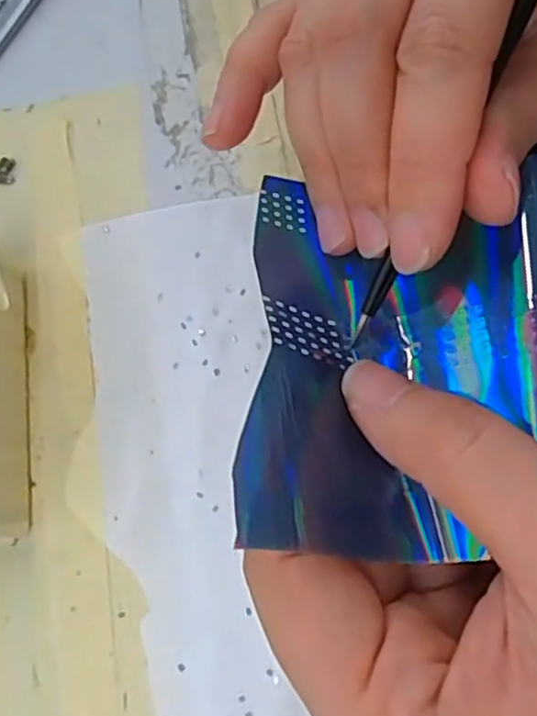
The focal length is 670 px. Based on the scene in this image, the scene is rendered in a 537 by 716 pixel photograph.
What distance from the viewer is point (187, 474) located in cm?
20.0

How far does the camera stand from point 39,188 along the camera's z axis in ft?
0.73

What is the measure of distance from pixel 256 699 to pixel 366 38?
0.16 metres

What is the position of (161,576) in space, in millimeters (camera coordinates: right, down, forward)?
(-28, 56, 196)

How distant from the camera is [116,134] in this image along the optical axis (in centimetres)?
22.5

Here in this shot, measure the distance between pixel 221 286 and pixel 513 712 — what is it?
136 mm

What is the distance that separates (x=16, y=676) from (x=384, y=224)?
0.499 ft

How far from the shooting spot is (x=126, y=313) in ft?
0.69

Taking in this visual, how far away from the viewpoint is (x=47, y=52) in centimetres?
23.1

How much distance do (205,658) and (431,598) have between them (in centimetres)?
7.1

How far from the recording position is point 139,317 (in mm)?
210

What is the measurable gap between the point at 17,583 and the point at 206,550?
0.170ft

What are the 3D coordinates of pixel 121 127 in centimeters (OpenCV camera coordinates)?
(-5.0, -8.2, 22.5)

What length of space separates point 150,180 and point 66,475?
0.10 m

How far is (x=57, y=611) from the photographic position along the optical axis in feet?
0.65

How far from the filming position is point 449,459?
12.6 cm

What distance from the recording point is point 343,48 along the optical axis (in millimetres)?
127

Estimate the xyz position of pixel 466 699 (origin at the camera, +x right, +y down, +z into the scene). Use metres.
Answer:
(0.034, 0.054, 0.118)
